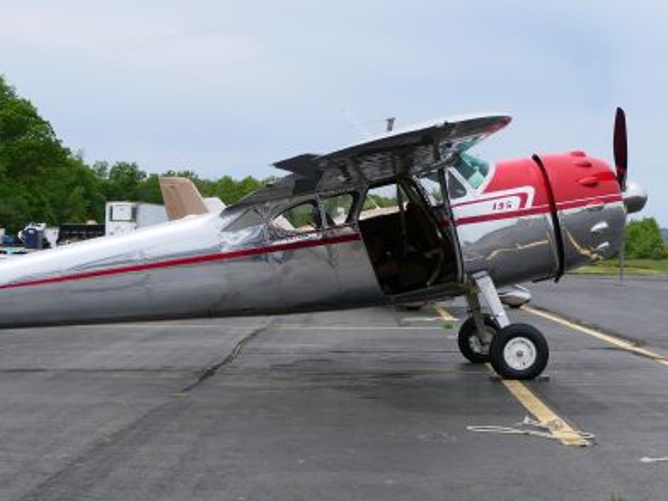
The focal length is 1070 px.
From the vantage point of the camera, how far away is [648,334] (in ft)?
55.7

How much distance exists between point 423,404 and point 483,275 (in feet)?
7.72

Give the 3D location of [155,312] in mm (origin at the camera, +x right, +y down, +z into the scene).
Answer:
(-1852, 647, 11097)

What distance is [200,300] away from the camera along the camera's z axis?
1111cm

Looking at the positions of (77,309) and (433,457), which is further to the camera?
(77,309)

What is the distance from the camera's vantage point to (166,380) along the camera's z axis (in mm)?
11117

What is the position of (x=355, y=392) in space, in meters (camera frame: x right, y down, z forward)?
(0.20, 1.35, 10.15)

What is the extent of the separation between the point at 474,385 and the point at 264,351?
4408mm

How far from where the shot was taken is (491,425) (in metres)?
8.19

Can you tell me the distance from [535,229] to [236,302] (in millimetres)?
3216

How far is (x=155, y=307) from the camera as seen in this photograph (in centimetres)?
1107

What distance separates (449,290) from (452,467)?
16.6 ft

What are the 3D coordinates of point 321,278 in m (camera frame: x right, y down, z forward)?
(-0.13, 0.29, 11.22)

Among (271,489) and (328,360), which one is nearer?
(271,489)

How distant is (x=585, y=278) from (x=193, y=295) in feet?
131

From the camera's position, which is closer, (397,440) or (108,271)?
(397,440)

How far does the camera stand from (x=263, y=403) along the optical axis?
9504 millimetres

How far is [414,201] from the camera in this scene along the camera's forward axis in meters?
11.4

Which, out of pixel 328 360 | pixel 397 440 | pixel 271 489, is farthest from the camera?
pixel 328 360

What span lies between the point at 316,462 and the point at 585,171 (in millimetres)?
5802

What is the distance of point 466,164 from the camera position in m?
11.4

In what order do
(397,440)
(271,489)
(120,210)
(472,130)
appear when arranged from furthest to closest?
1. (120,210)
2. (472,130)
3. (397,440)
4. (271,489)

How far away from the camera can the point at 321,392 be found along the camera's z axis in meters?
10.2
